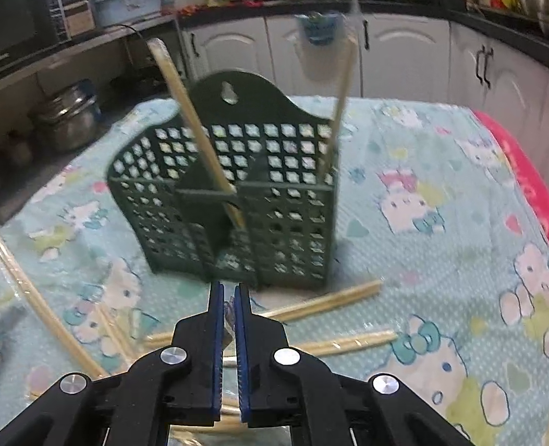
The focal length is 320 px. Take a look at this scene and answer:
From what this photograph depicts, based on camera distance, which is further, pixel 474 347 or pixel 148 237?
pixel 148 237

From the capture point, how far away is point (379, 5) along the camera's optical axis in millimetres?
1032

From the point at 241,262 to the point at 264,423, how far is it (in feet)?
0.619

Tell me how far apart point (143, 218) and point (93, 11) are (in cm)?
105.7

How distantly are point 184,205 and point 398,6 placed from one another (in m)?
1.299

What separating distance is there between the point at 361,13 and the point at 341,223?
117.7cm

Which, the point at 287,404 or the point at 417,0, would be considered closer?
the point at 287,404

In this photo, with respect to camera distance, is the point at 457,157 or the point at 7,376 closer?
the point at 7,376

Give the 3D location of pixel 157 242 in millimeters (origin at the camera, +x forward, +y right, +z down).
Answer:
(265, -101, 17)

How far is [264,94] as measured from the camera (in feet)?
0.751

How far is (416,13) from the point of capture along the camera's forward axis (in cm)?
100.4

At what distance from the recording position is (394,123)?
1.545 ft

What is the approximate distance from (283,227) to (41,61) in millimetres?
925

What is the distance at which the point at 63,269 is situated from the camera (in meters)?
0.297

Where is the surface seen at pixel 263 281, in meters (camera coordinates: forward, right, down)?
(0.264, -0.009, 0.049)

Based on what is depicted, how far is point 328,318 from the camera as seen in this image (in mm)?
237

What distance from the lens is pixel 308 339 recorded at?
0.225 m

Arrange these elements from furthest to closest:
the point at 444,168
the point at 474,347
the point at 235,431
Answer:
the point at 444,168, the point at 474,347, the point at 235,431

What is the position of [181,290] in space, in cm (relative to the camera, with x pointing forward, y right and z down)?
(26.8, -8.1, 6.0)

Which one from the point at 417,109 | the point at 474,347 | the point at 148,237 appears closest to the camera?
the point at 474,347

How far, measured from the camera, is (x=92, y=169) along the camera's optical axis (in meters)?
0.475

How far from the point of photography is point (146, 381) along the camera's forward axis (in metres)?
0.065

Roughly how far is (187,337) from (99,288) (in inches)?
9.27
